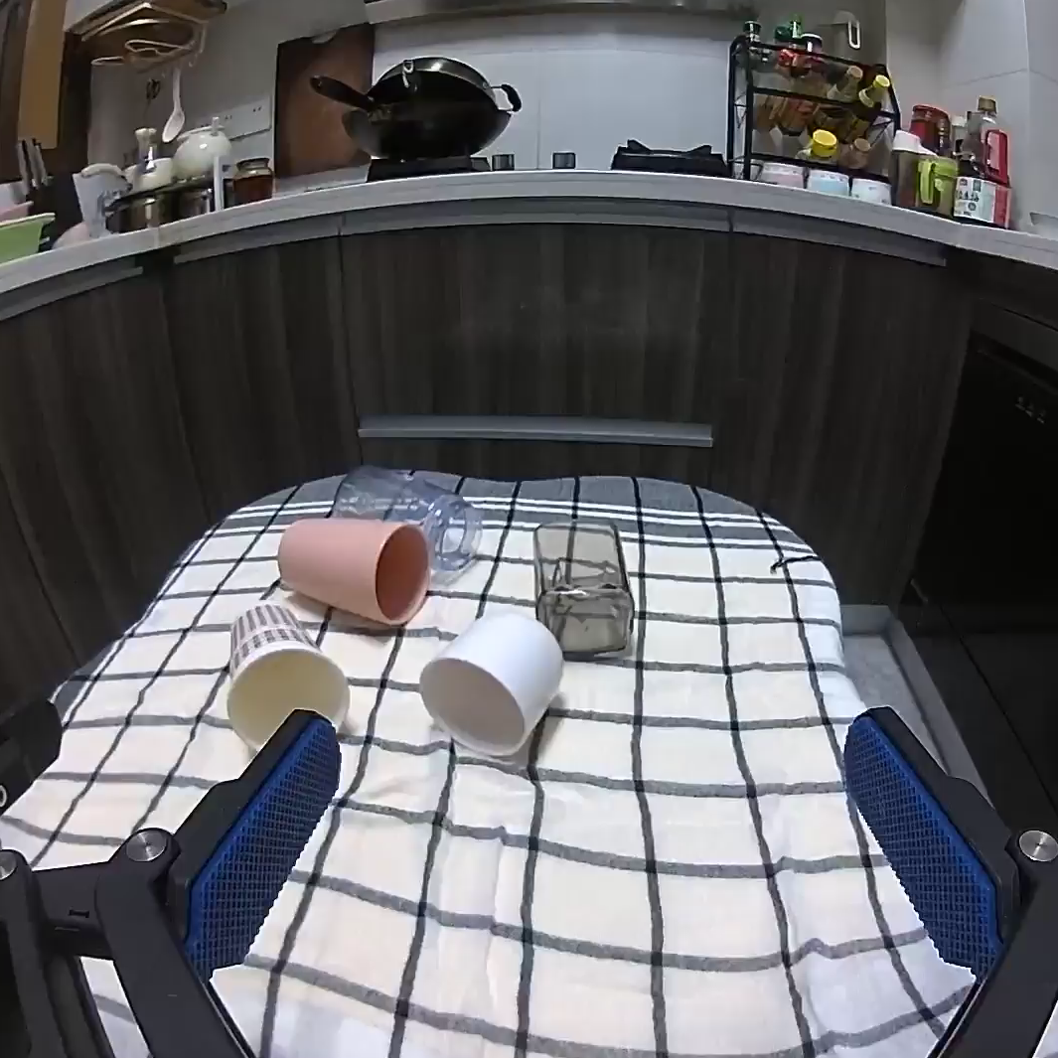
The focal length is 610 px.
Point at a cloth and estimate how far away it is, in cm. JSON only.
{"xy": [645, 931], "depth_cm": 24.1}
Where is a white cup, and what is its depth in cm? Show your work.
Pixel: (491, 683)
Edge pixels: (456, 639), (536, 720)
Apparent size = √((536 − 456)² + (720 − 639)²) = 114 px
Actual size ≈ 6.1 cm
Depth = focal length × actual size / apparent size = 610 × 6.1 / 114 = 32.6 cm
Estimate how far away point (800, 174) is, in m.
0.987
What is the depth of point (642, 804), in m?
0.308
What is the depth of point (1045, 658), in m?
0.626
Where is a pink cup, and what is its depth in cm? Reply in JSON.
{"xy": [364, 567], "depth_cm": 40.3}
